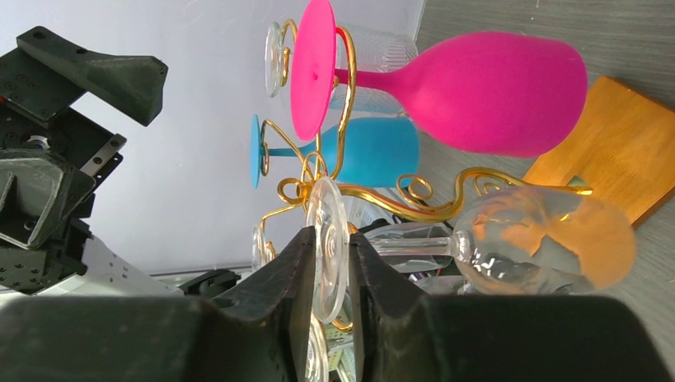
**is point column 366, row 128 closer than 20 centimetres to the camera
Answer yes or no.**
no

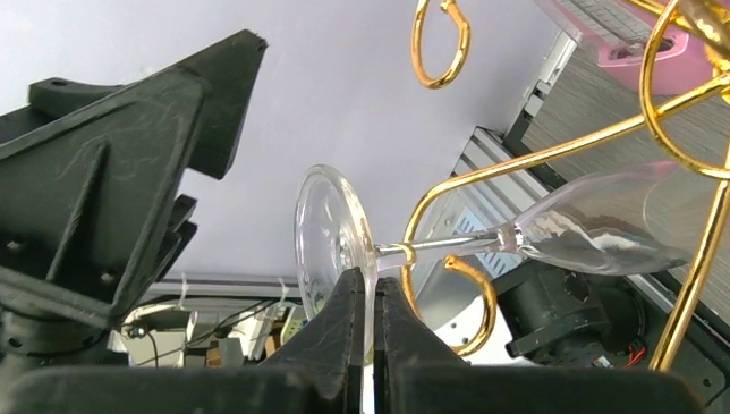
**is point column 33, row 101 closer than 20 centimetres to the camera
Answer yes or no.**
no

